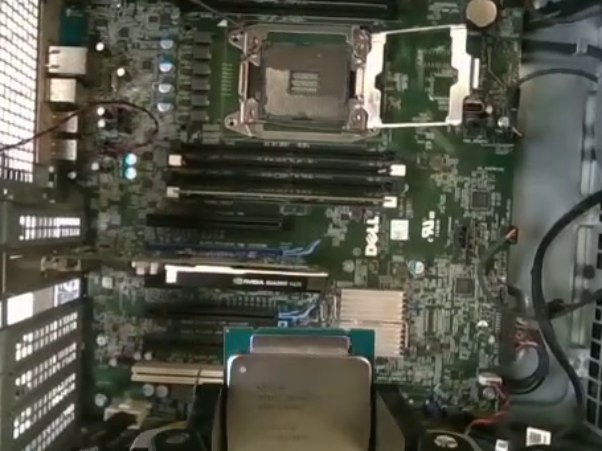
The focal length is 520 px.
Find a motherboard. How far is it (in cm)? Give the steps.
Position in the image: (304, 164)
Edges: (78, 178), (511, 178)
Span in the image = 511 - 78 = 433 px
True span ~ 29.1 cm
Depth = focal length * true span / span in the image = 520 * 29.1 / 433 = 34.9 cm
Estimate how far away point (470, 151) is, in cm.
34.9
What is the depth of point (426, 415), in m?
0.351
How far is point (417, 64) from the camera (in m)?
0.347
